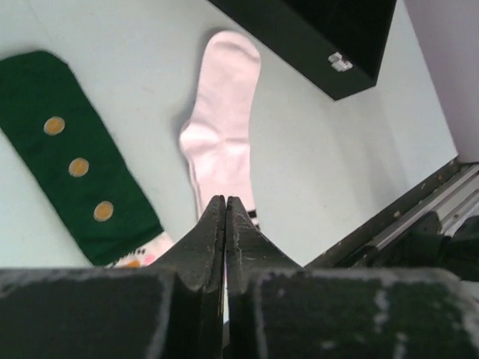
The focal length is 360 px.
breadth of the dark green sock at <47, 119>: 3 inches
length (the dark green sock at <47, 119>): 8 inches
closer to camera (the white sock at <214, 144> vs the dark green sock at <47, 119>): the dark green sock
